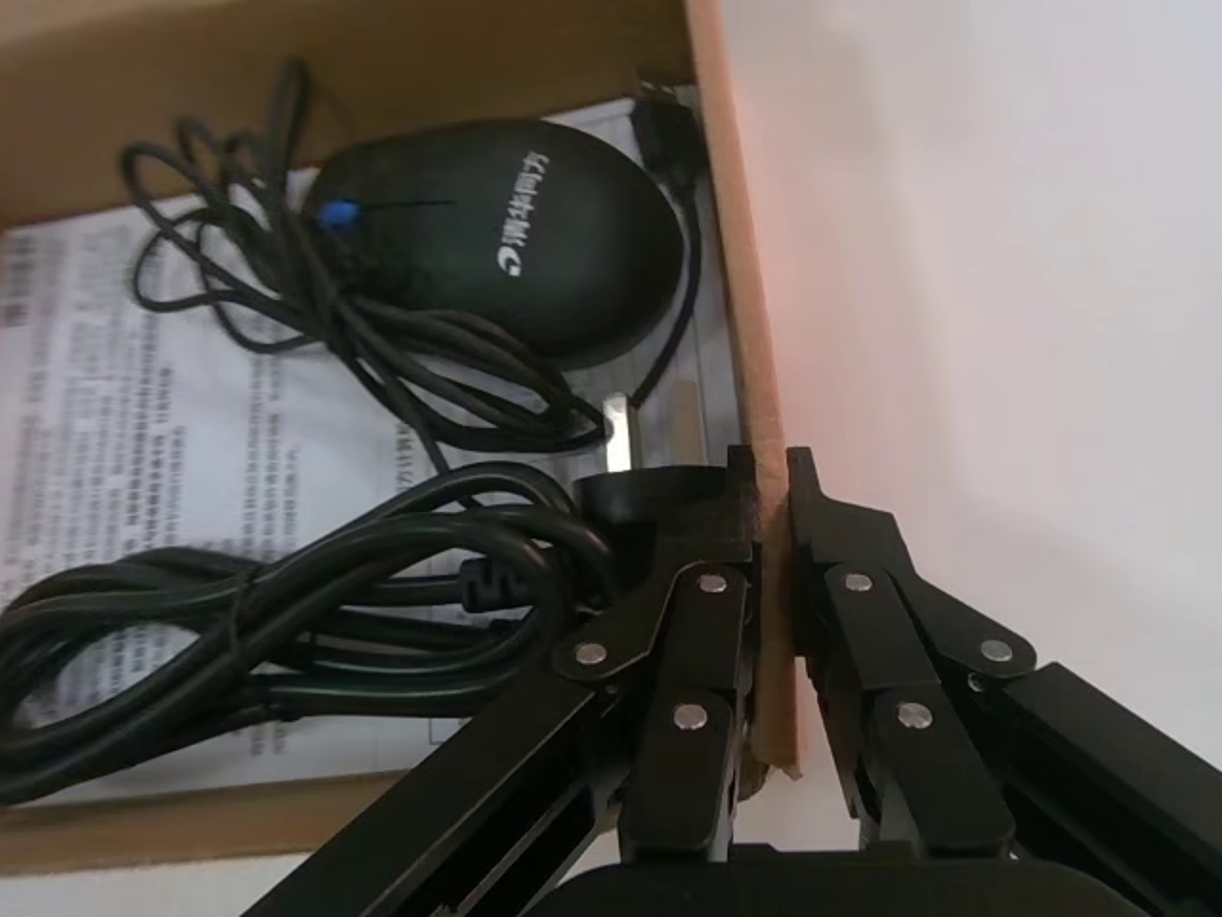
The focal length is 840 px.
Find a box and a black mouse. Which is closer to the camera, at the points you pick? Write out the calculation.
Box: pixel (56, 81), depth ≈ 20.5 cm
Black mouse: pixel (499, 220), depth ≈ 18.4 cm
Compare the depths: 18.4 < 20.5
Closer: black mouse
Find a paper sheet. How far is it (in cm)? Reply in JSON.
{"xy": [157, 438], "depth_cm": 22.3}
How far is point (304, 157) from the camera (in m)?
0.235
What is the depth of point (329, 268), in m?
0.194
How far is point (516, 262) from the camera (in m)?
0.183
